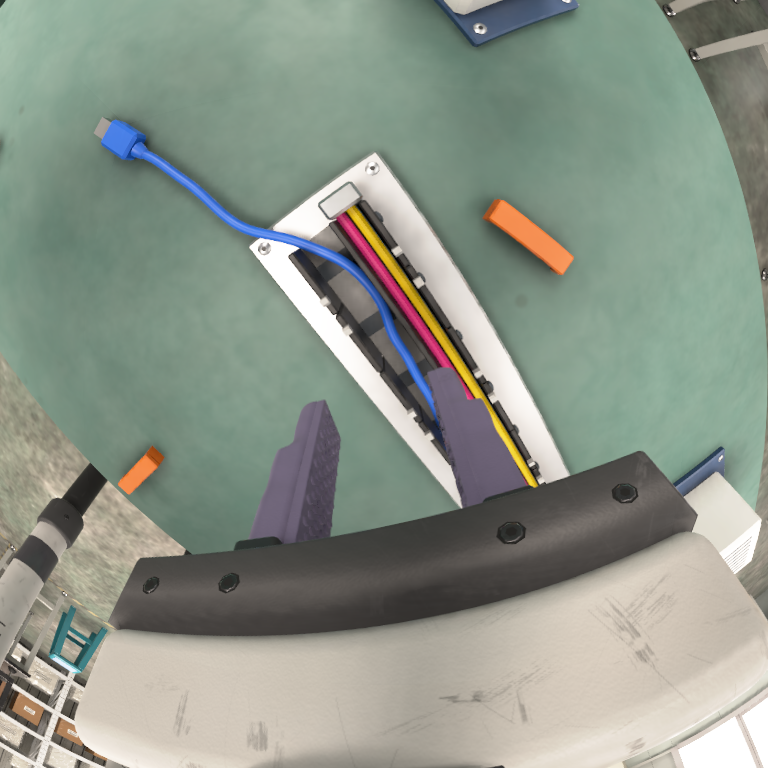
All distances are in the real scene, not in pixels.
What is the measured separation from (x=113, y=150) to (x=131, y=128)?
0.056ft

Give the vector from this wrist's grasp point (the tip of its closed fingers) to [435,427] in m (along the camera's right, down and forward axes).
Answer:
(0.034, 0.019, 0.094)

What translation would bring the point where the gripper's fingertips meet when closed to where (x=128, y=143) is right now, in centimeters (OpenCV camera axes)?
(-14.9, -15.0, 0.5)

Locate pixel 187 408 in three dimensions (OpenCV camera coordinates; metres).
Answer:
(-0.142, 0.018, 0.252)

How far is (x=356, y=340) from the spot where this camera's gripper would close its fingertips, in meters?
0.059

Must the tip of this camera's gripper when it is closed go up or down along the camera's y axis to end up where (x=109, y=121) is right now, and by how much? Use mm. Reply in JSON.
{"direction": "up", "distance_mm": 169}

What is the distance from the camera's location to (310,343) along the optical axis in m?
0.234

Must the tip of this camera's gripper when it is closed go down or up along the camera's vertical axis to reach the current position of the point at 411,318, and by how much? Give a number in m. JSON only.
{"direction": "up", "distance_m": 0.044}

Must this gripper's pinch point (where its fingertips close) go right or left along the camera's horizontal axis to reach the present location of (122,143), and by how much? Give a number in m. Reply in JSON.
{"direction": "left", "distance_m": 0.153}

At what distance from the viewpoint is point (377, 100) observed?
17.1 centimetres

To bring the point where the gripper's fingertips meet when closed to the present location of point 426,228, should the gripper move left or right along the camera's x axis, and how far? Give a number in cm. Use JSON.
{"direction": "right", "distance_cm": 2.4}

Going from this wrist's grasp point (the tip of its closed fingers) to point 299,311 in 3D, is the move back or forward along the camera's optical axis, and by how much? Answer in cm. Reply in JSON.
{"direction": "forward", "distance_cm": 6.5}

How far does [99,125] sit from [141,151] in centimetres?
4.3

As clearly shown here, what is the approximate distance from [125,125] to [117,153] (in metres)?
0.019

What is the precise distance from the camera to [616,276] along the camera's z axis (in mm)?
217

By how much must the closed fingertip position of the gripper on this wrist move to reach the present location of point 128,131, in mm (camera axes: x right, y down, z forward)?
(-149, -157, 2)

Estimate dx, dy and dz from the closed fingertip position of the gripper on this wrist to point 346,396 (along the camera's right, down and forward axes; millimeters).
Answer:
(-24, -1, 98)

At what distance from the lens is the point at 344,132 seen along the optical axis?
0.587 ft

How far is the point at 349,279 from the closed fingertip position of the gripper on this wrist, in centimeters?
8.7

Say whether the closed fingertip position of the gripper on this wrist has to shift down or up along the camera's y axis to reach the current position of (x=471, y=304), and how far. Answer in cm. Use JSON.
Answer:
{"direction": "up", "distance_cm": 5.6}
